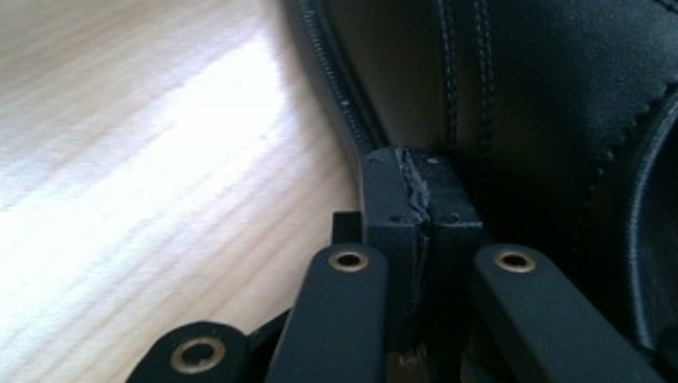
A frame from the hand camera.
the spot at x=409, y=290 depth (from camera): 8.4 cm.
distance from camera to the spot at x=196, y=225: 12.9 cm.
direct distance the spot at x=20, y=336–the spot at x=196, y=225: 4.6 cm.
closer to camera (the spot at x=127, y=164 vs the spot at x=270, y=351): The spot at x=270, y=351.
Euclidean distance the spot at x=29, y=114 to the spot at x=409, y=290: 10.5 cm.
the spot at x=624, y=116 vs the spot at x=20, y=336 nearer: The spot at x=624, y=116.
